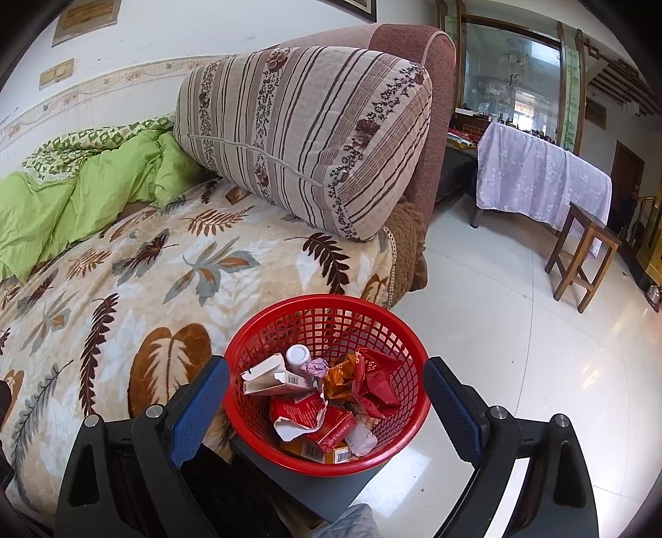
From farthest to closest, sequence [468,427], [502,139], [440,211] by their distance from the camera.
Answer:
[440,211], [502,139], [468,427]

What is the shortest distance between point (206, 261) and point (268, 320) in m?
0.180

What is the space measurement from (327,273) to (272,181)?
0.248 m

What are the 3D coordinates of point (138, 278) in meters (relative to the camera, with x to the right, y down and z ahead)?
(-0.321, -0.013, 0.349)

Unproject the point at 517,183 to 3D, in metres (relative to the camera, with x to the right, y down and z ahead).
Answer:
(1.222, -0.654, 1.191)

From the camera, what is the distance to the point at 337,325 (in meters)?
0.332

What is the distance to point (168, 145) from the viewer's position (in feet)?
2.009

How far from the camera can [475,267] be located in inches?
45.45

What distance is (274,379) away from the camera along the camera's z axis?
9.50 inches

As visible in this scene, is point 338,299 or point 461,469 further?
point 461,469

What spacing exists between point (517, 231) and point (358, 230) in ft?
6.167

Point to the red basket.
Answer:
(264, 431)

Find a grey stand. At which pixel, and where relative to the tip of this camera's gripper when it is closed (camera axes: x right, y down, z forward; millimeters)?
[331, 488], offset (5, 247, 143)

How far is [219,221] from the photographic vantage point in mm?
515

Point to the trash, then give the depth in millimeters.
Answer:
(318, 410), 271 millimeters

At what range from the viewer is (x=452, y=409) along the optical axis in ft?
0.245

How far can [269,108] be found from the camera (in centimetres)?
39.0

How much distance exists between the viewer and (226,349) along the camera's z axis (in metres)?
0.271

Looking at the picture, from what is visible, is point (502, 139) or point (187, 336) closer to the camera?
point (187, 336)

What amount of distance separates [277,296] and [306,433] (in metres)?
0.180
